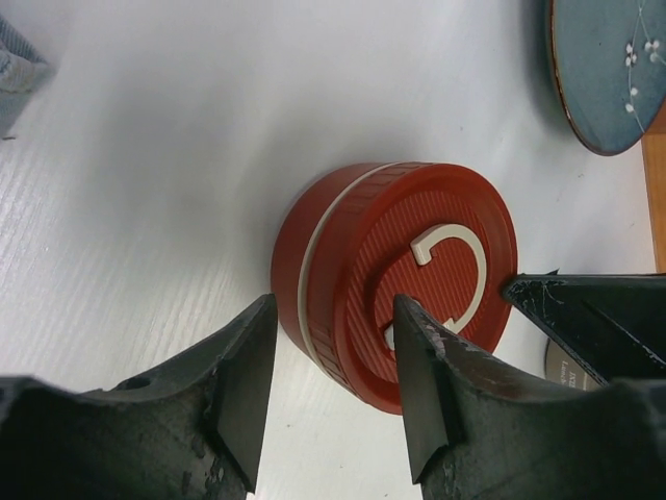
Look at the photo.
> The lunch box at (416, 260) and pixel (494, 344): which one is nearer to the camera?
the lunch box at (416, 260)
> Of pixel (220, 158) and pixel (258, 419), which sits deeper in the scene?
pixel (220, 158)
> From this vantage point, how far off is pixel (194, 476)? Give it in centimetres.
6.8 centimeters
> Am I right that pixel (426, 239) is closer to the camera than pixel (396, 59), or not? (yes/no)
yes
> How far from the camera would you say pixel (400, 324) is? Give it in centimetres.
12.7 centimeters
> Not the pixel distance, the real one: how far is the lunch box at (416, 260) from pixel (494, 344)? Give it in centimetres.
7.3 centimeters
